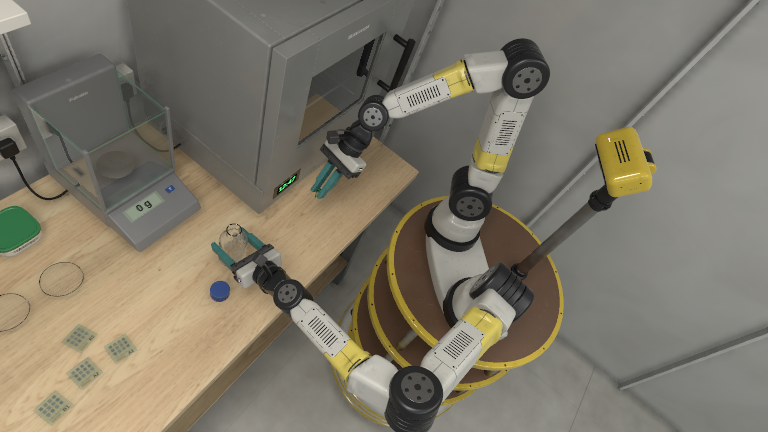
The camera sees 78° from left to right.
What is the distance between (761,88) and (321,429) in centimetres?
189.9

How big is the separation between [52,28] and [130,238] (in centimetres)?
49.7

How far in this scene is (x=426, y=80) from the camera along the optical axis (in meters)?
1.073

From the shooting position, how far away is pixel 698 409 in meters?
2.240

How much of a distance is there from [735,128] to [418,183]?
4.344 ft

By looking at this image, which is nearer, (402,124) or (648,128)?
(648,128)

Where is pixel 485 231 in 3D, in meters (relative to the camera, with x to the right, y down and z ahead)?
(0.331, 0.051, 1.559)

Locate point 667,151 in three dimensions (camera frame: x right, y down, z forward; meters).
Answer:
(0.964, -0.219, 1.626)

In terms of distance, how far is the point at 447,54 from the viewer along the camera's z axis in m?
1.893

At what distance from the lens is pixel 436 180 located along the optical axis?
2.343 meters

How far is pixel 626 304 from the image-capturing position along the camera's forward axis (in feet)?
6.949

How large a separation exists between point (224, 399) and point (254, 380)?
0.132 metres

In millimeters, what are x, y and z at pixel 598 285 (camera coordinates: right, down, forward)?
(963, 312, 2146)

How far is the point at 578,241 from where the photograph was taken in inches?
81.31

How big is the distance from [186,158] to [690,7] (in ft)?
4.954

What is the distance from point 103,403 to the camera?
1.015 metres

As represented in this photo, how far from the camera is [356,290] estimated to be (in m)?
2.313

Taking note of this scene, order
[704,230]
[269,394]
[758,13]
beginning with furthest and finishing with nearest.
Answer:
[269,394] > [704,230] > [758,13]

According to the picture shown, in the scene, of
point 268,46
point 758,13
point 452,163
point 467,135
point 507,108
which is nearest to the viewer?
point 268,46

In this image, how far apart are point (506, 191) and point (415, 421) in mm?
1427

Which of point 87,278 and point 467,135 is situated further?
point 467,135

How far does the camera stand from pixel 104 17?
3.742ft

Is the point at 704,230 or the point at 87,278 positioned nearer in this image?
the point at 87,278
